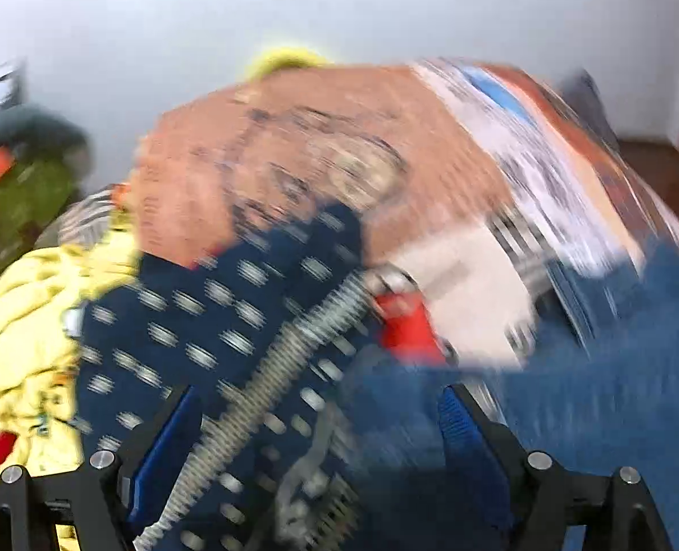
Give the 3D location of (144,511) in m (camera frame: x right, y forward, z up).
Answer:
(-0.043, 0.056, -0.052)

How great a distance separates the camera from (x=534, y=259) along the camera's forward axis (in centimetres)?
25.4

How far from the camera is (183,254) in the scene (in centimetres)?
32.9

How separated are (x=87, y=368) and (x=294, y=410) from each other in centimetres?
12.6

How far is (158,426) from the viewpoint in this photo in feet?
0.254

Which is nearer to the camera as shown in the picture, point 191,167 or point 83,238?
point 191,167

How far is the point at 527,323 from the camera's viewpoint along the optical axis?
0.733 feet

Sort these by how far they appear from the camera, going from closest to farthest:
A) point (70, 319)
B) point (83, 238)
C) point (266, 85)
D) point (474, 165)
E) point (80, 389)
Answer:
point (80, 389) < point (70, 319) < point (474, 165) < point (266, 85) < point (83, 238)

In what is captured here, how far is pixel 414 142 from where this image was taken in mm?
421

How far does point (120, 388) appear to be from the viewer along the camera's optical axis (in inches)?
6.23

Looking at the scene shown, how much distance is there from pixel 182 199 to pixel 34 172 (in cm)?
116.3

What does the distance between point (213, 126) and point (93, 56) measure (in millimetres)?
1049

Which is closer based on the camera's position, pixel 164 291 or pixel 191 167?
pixel 164 291

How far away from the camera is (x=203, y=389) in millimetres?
164

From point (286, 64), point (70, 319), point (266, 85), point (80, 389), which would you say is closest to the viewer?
point (80, 389)

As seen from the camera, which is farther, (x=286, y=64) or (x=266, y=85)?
(x=286, y=64)

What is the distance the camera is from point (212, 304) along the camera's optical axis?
0.184m

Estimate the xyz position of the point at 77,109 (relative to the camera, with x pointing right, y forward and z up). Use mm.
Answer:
(-1006, 975, 677)

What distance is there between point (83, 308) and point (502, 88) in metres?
0.559

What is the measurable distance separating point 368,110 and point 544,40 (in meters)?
1.185

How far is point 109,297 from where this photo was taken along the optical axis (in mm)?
174

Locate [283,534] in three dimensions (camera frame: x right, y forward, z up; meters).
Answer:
(-0.026, 0.139, -0.130)
